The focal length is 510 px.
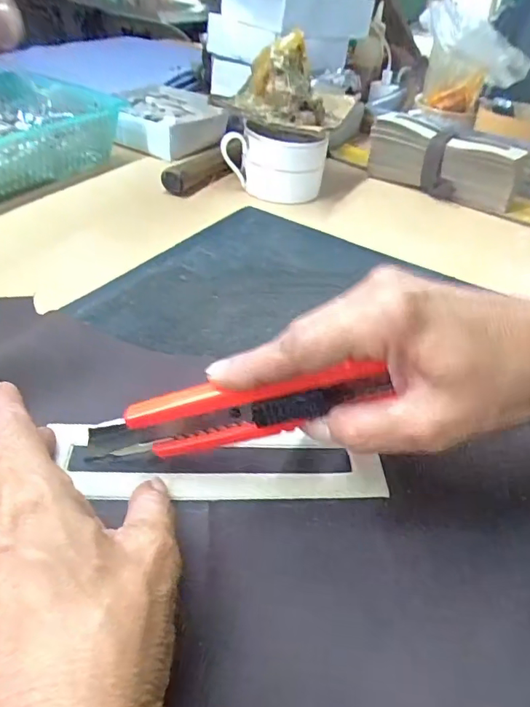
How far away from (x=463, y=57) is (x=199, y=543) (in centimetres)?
62.1

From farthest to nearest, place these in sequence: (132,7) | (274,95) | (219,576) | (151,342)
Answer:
(132,7)
(274,95)
(151,342)
(219,576)

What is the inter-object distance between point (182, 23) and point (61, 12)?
1.459 ft

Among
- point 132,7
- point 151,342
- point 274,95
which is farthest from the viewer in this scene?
point 132,7

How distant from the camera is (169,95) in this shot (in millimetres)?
634

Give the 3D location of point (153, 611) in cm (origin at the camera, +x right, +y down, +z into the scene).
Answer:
(-3.1, 7.1, 14.0)

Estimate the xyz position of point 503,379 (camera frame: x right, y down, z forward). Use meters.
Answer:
(0.081, 0.009, 0.175)

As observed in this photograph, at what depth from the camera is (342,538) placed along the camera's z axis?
0.702 feet

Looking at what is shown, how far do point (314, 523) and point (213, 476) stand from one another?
4.9 centimetres

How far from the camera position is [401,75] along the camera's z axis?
2.466ft

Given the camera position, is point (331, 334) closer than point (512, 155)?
Yes

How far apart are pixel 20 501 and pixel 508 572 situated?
0.186 metres

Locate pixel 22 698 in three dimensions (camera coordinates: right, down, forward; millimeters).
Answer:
(-55, 79, 117)

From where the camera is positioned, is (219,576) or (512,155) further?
(512,155)

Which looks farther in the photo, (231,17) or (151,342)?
(231,17)

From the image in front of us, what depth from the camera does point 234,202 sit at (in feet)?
1.707

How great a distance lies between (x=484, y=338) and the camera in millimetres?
176

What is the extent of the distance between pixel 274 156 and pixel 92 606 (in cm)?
43.6

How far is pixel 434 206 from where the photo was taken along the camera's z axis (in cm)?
55.4

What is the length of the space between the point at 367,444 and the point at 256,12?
57.8 cm

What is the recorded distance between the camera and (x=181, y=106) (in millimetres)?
627

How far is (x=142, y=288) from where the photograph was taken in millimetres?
337

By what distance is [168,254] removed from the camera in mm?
372
